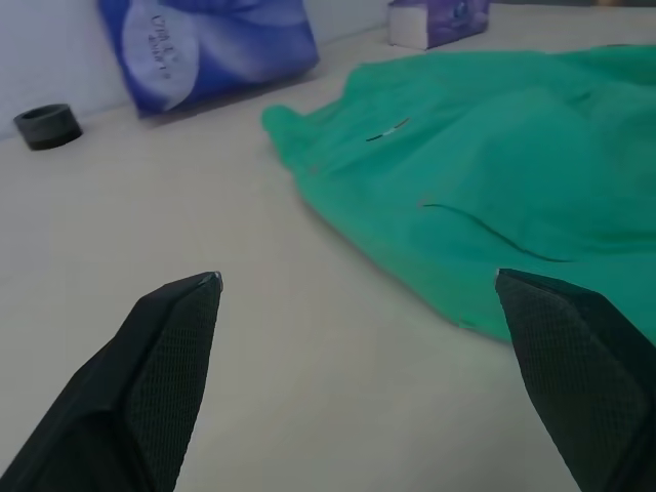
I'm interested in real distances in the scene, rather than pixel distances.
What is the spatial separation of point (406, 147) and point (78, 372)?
0.264 meters

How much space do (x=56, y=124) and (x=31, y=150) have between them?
52 millimetres

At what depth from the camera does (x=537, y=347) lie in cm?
8.5

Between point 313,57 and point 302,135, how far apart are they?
0.254 m

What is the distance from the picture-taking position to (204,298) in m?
0.091

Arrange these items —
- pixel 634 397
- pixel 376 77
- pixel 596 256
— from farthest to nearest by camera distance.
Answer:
pixel 376 77 > pixel 596 256 > pixel 634 397

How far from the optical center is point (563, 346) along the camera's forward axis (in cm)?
7.5

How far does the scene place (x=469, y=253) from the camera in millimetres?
186

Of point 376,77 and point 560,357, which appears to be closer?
point 560,357

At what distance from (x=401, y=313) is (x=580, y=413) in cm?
11.5

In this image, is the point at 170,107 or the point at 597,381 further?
the point at 170,107

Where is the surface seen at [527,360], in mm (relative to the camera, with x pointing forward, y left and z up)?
(90, -44, -25)

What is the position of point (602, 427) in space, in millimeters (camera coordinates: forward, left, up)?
(65, -44, -29)

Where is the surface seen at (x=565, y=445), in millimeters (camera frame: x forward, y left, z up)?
(75, -44, -37)

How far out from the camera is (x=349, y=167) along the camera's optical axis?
0.931ft

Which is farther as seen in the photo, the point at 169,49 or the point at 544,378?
the point at 169,49

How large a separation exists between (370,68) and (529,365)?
1.344 ft

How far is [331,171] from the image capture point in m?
0.285

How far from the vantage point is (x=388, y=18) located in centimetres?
64.4

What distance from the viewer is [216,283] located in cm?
10.0

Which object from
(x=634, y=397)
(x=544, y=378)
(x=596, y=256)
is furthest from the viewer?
(x=596, y=256)

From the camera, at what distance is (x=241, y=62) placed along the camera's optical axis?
502mm

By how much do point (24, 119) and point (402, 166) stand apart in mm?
477
